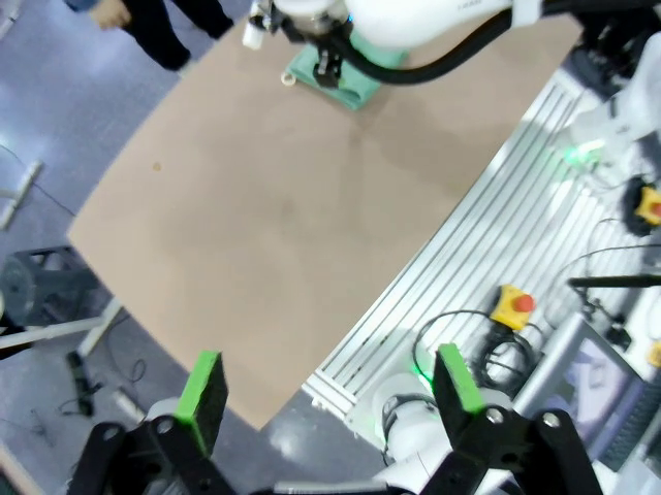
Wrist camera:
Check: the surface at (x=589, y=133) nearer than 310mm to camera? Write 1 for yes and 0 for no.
0
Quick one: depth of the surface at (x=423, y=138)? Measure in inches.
26.4in or so.
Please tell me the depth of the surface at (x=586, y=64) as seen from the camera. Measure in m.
That's 1.531m.
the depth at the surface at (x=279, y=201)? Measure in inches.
That's 26.7in.
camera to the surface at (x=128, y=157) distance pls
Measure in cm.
I'd estimate 69.9cm.
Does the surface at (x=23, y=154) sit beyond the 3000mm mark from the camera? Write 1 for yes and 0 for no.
0
